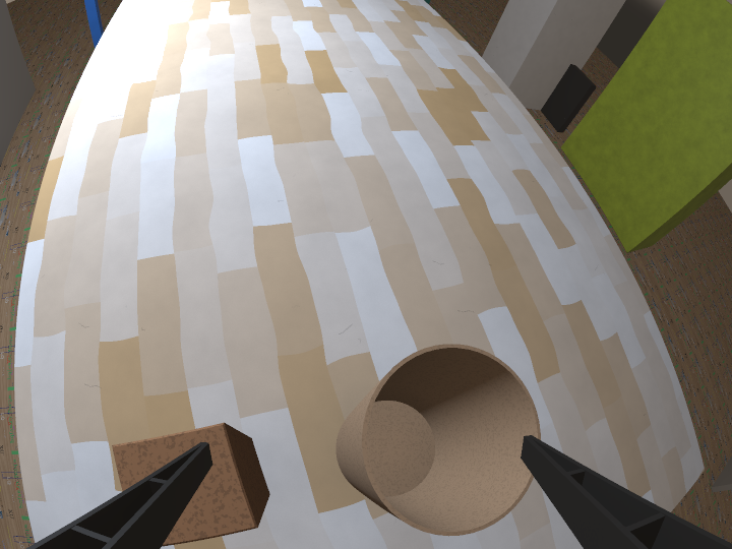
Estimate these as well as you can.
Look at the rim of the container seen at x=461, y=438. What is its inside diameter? 8.3cm
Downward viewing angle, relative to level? 59°
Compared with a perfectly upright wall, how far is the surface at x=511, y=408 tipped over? 2°
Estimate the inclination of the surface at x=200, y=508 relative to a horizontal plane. 0°
